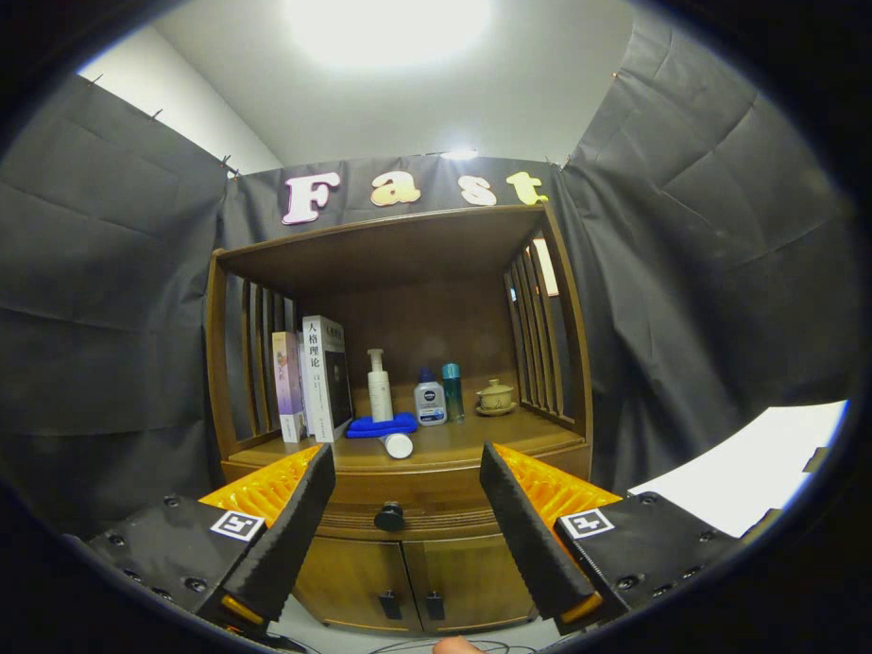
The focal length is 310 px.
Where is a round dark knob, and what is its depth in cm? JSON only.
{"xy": [390, 518], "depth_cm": 30.7}
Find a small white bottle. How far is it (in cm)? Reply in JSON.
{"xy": [428, 392], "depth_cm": 59.7}
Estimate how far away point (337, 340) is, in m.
0.636
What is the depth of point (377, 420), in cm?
59.6
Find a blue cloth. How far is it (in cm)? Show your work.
Position in the image: (402, 423)
Edges: (347, 429), (416, 422)
Apparent size = √((416 - 347)² + (429 - 422)²) = 69 px
Physical size ≈ 13.0 cm
Distance = focal length · physical size / apparent size = 310 · 13.0 / 69 = 58.4 cm
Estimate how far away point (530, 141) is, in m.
2.592
